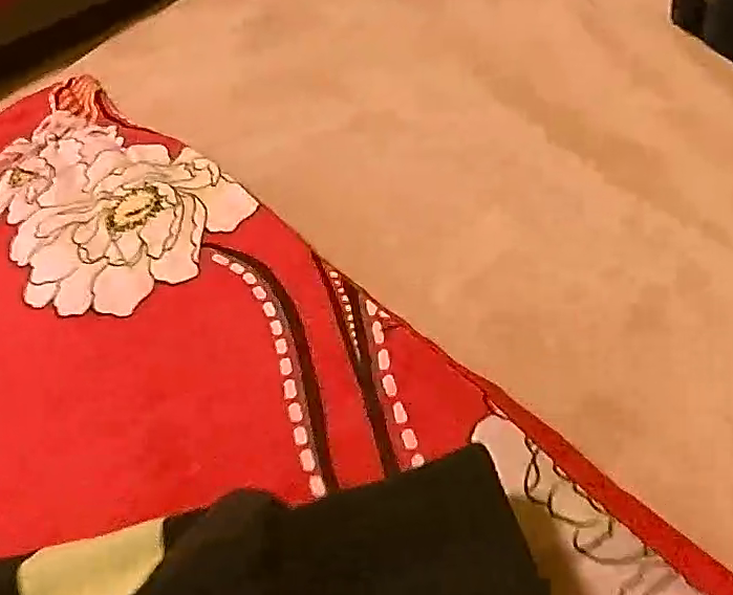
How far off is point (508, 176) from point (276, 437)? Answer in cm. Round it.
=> 14 centimetres
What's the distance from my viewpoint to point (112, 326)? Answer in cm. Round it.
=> 22 centimetres
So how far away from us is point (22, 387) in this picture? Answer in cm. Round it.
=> 21 centimetres
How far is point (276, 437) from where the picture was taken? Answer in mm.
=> 179 millimetres
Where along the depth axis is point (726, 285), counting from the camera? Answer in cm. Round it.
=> 19 centimetres
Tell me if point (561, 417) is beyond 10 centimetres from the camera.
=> Yes
